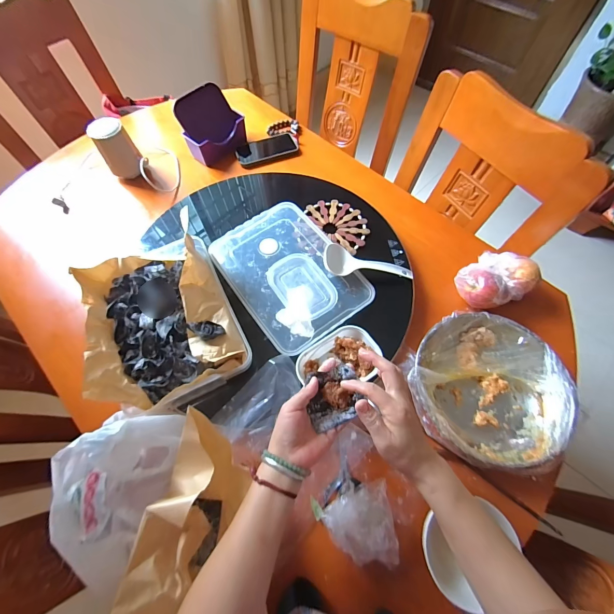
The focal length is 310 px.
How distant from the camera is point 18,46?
1.048 metres

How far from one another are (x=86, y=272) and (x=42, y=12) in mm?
1078

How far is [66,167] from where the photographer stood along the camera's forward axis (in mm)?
989

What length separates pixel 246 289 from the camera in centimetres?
65.6

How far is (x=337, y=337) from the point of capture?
570 millimetres

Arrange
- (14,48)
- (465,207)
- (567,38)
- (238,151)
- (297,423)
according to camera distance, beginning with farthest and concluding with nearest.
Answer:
(567,38)
(14,48)
(238,151)
(465,207)
(297,423)

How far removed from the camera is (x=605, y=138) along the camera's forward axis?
5.805 ft

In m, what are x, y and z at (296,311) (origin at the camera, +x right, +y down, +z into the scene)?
(-0.020, 0.009, 0.621)

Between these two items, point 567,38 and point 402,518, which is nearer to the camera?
point 402,518

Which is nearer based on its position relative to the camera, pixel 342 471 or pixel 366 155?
pixel 342 471

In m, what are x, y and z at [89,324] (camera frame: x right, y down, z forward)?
(-0.395, 0.032, 0.561)

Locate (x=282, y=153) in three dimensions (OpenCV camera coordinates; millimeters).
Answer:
(-71, -453, 912)

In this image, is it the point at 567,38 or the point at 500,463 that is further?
the point at 567,38

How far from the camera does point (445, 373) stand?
588 mm

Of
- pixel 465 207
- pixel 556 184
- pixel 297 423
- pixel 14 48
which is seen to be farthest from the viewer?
pixel 14 48

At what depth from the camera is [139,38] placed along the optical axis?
163.5cm

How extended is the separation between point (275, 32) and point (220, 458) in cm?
232.9

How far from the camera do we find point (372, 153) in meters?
1.169

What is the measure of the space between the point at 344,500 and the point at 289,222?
0.567 metres

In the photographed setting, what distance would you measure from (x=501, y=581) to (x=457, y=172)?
2.610 feet

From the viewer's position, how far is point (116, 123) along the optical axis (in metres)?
0.810

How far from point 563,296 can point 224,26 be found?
2.214 m

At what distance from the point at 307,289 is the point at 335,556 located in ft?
1.511
